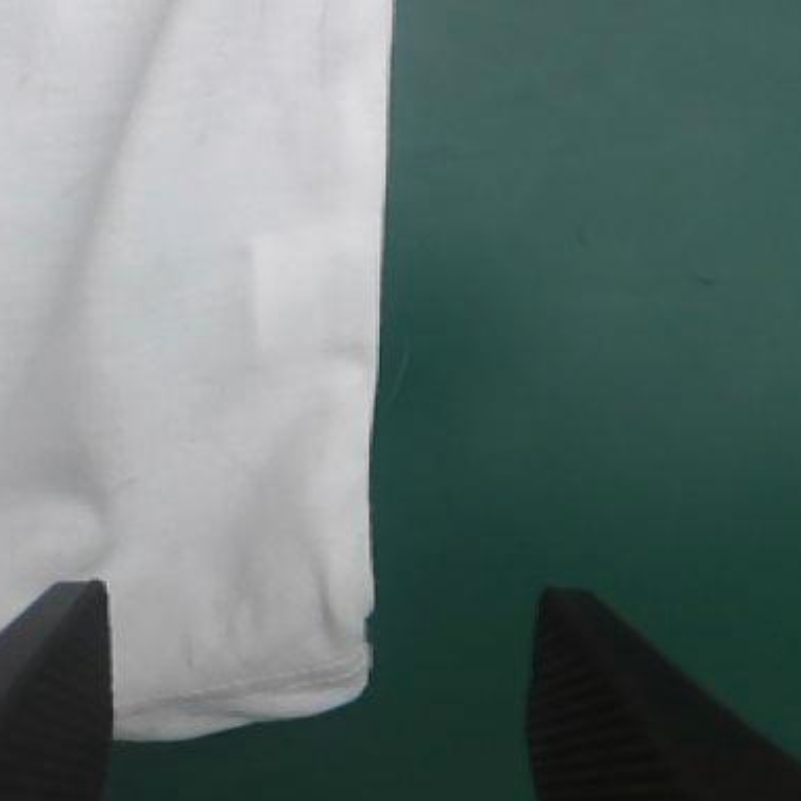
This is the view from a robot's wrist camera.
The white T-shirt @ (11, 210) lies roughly 102mm from the fingertips.
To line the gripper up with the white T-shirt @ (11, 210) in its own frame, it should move 54mm left and 38mm up.
